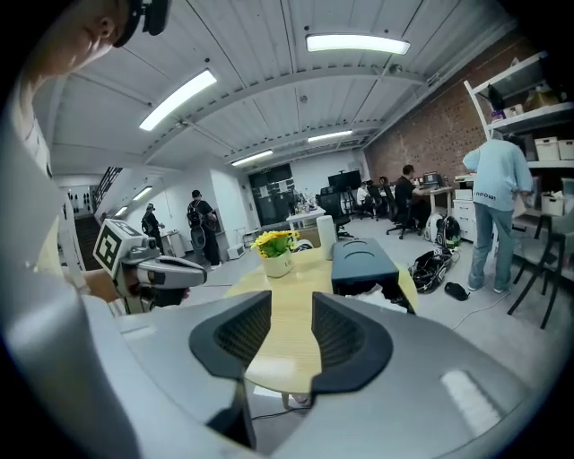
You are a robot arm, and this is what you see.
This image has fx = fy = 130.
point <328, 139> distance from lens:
3.96 m.
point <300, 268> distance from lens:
0.52 m.
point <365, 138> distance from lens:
4.07 m.
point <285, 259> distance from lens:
0.50 m.
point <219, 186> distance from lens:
3.49 m.
